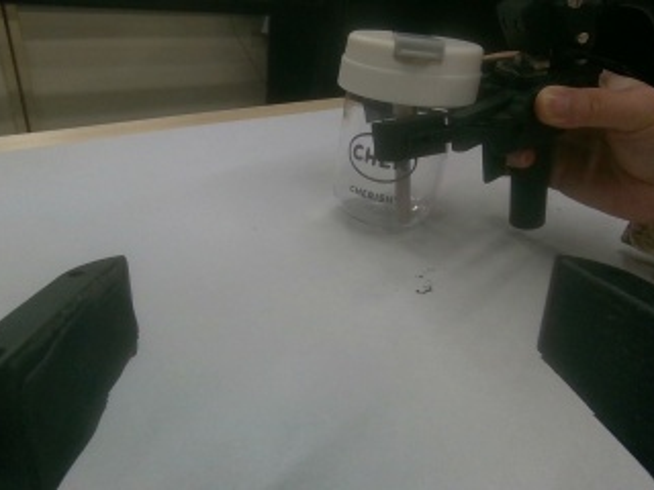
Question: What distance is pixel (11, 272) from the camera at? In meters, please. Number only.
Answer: 0.216

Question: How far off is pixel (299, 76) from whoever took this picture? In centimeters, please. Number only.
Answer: 154.2

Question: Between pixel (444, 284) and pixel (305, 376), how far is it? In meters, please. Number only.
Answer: 0.112

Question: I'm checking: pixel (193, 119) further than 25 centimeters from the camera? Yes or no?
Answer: yes

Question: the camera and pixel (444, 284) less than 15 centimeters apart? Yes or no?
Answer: no

